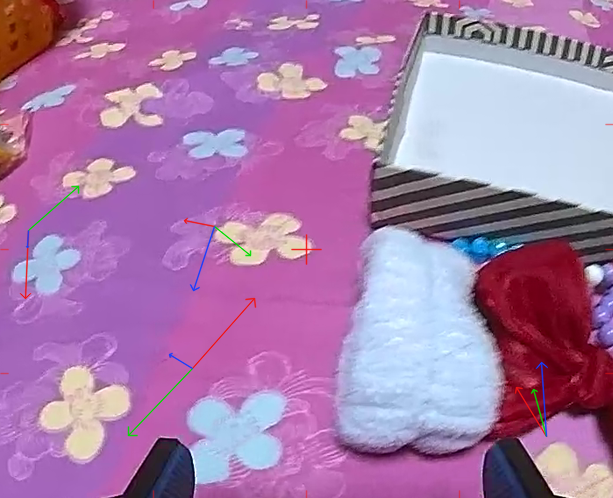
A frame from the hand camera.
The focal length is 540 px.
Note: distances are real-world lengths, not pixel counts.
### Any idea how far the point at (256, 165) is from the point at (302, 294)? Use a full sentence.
As the crow flies, the point at (256, 165) to the point at (302, 294) is 100 mm.

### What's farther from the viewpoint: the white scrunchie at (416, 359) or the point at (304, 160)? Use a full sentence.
Between the white scrunchie at (416, 359) and the point at (304, 160), the one lying at greater depth is the point at (304, 160).

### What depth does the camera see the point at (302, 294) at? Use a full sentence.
The distance from the camera to the point at (302, 294) is 229 mm.

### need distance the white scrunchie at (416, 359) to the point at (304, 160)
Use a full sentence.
A straight line from the white scrunchie at (416, 359) to the point at (304, 160) would be 170 mm long.

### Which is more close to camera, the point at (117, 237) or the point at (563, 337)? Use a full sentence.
When the point at (117, 237) and the point at (563, 337) are compared by distance to the camera, the closer is the point at (563, 337).

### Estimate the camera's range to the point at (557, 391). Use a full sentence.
The distance between the lens and the point at (557, 391) is 172 mm.

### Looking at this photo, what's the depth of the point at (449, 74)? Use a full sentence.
Looking through the camera, the point at (449, 74) is about 375 mm away.

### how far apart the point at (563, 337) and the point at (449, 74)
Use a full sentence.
The distance separating the point at (563, 337) and the point at (449, 74) is roughly 252 mm.

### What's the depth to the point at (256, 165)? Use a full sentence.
From the lens, the point at (256, 165) is about 299 mm away.

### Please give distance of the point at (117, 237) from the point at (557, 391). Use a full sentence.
Measured in 3D, the distance from the point at (117, 237) to the point at (557, 391) is 211 mm.

